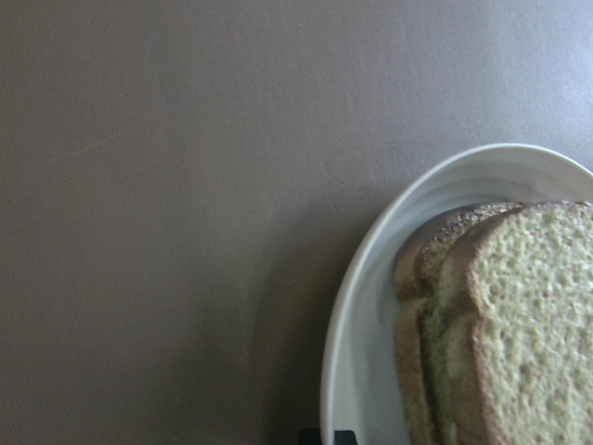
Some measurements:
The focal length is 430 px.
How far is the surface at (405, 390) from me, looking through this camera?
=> 17.5 cm.
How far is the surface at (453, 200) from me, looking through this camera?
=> 19.3 cm.
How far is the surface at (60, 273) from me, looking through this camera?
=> 13.9 cm.
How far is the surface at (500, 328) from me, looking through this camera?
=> 14.6 cm.
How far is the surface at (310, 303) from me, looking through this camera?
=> 17.1 cm.
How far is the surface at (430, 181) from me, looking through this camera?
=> 17.9 cm.
